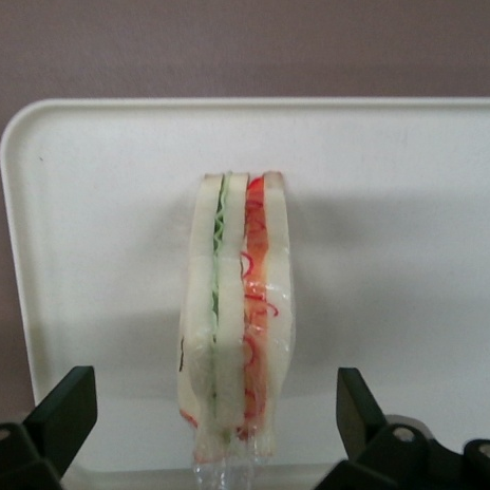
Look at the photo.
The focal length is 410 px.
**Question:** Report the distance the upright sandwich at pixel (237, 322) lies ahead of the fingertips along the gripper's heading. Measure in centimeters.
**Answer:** 1.6 centimeters more.

